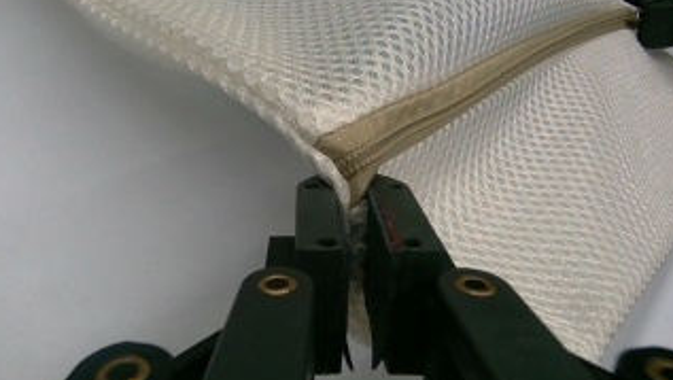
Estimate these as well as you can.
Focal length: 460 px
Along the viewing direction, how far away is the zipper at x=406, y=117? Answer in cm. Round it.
12 cm.
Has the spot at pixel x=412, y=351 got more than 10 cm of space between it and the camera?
No.
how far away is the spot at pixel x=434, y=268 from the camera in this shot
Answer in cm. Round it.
8 cm.
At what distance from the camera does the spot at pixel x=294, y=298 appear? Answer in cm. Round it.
7 cm.
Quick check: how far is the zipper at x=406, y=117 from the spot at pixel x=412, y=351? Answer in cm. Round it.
6 cm.
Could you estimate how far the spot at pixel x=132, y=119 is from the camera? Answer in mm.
168 mm.
